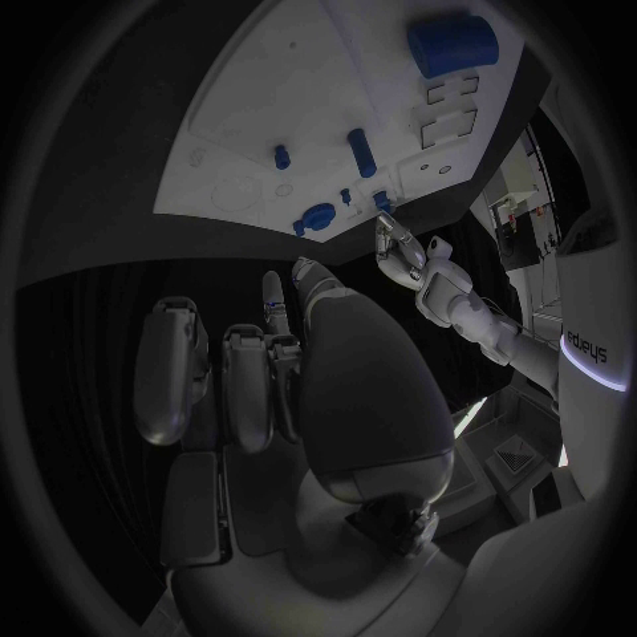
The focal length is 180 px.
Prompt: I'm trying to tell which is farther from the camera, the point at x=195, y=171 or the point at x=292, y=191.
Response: point at x=292, y=191

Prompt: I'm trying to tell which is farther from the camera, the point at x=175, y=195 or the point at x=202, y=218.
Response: point at x=202, y=218

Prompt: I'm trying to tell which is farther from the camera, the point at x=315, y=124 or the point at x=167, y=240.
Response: point at x=167, y=240

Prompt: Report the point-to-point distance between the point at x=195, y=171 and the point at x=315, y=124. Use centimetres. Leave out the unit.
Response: 11.4

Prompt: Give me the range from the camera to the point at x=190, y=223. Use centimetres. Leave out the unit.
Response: 19.5

